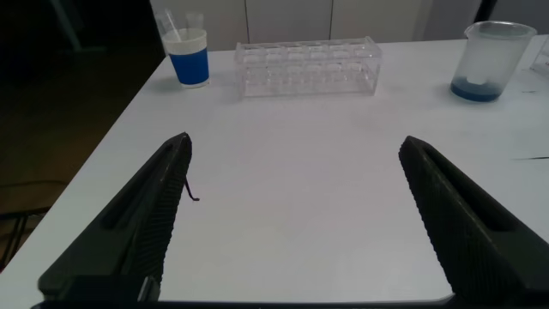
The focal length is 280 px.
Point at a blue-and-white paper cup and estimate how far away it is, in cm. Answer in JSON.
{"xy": [187, 51], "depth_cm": 48.2}
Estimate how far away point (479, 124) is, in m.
0.403
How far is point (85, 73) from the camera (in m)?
2.564
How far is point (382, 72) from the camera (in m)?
0.545
